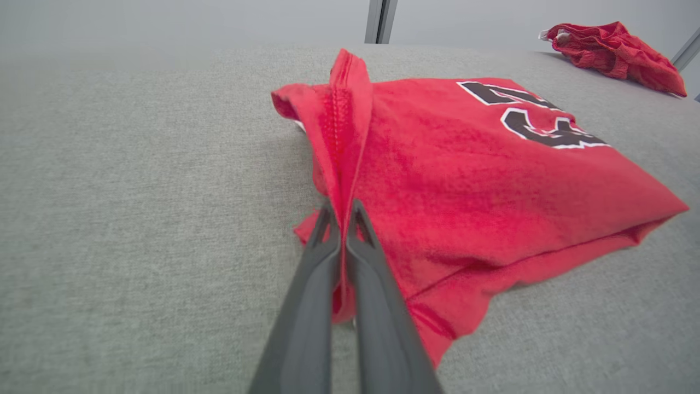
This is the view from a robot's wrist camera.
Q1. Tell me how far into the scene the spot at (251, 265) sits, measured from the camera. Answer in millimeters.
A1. 139

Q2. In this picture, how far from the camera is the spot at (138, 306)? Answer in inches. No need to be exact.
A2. 5

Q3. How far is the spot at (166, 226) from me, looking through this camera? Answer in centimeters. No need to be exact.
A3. 15

